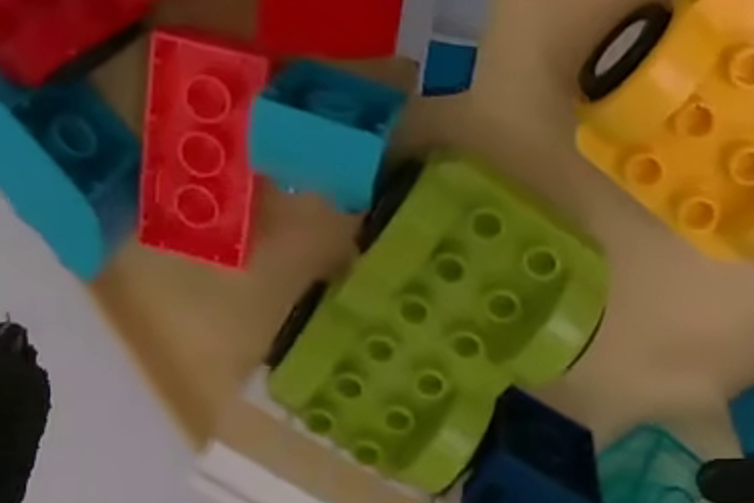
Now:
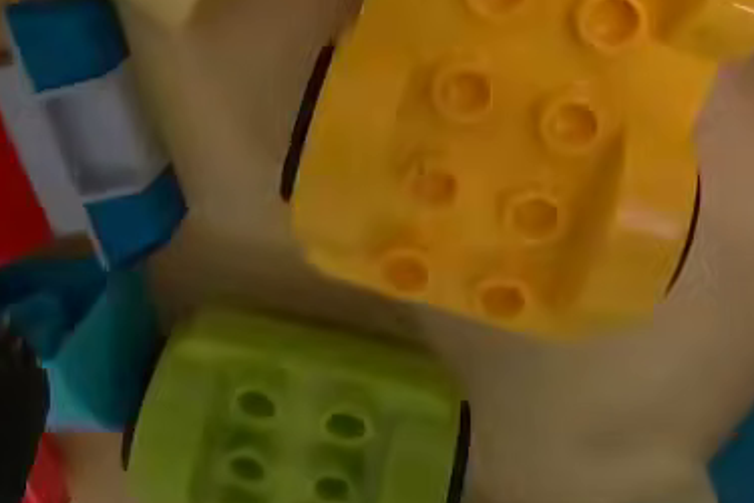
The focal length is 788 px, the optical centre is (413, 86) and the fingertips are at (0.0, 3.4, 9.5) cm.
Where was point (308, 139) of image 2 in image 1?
[646, 59]
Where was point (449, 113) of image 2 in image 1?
[734, 78]
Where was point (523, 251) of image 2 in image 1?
[728, 185]
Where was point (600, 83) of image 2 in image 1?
out of view
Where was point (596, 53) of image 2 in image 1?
out of view
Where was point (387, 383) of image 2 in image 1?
[579, 245]
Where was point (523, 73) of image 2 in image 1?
out of view
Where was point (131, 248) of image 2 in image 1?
[441, 84]
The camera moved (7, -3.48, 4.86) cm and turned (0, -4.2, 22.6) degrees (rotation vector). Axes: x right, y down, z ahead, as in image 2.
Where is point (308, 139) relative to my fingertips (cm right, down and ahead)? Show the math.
Same point in image 1: (646, 59)
Lens distortion: small
Corrected for the turn = (646, 59) rotated by (0, 4.2, -22.6) degrees = (680, -43)
Shift in x = 680 − 308 = 372 px
Pixels from centre = 680 − 413 = 267 px
Depth = (focal length × move right − pixels from centre × move ahead) / shift = (788 × 7 − 267 × 4.86) / 372 = (5516 − 1297.62) / 372 = 4218.38 / 372 = 11.3 cm
Right of the camera = (x − centre x) × depth / focal length = (308 − 413) × 11.3 / 788 = -1.5 cm
Down from the camera = (y − centre y) × depth / focal length = (139 − 86) × 11.3 / 788 = 0.8 cm
From the fingertips = (right, down, depth) − fingertips = (-1.5, 0.8, 11.3) − (0.0, 3.4, 9.5) = (-1.5, -2.6, 1.8) cm
Would closing now pinch that exact spot? no
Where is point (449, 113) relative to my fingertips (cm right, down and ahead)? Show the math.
Same point in image 1: (734, 78)
Lens distortion: small
Corrected for the turn = (734, 78) rotated by (0, 4.2, -22.6) degrees = (773, -60)
Shift in x = 773 − 449 = 324 px
Pixels from centre = 773 − 413 = 360 px
Depth = (focal length × move right − pixels from centre × move ahead) / shift = (788 × 7 − 360 × 4.86) / 324 = (5516 − 1749.6) / 324 = 3766.4 / 324 = 11.6 cm
Right of the camera = (x − centre x) × depth / focal length = (449 − 413) × 11.6 / 788 = 0.5 cm
Down from the camera = (y − centre y) × depth / focal length = (113 − 86) × 11.6 / 788 = 0.4 cm
From the fingertips = (right, down, depth) − fingertips = (0.5, 0.4, 11.6) − (0.0, 3.4, 9.5) = (0.5, -3.0, 2.1) cm
Would closing now pinch that exact spot? no
